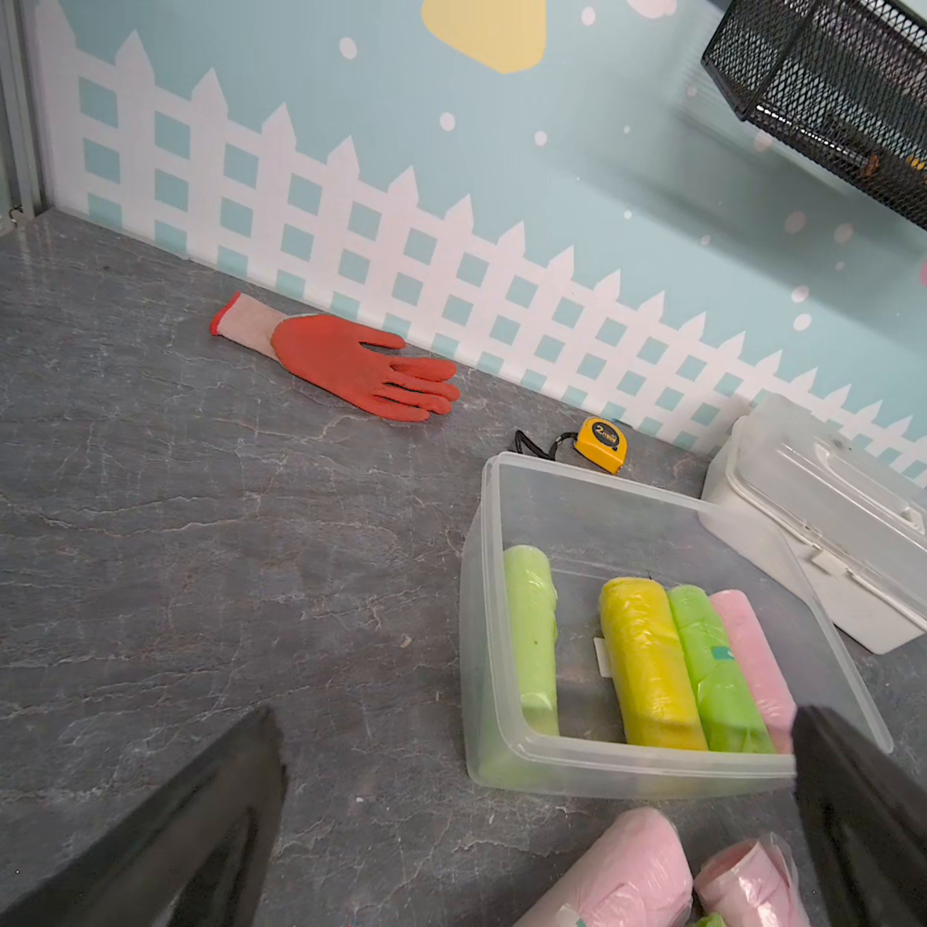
> Euclidean distance, fingertips → the pale green roll near (527,568)?
About 28.0 centimetres.
> What is the depth gap between the gripper fingertips and the pink roll near (625,886), along the approach direction only?
About 8.1 centimetres.
> how far left-right is the brighter green roll near (733,722) relative to the hand
Right: 14.3 centimetres.
> distance left right from fingers to the pink roll near (625,886)?
Right: 4.8 centimetres.
> find the forward offset of the outermost yellow roll near (650,677) from the fingertips along the tool axis
About 19.4 centimetres.
> How far must I push the gripper forward so the fingertips line up with the brighter green roll near (733,722)?
About 18.4 centimetres.
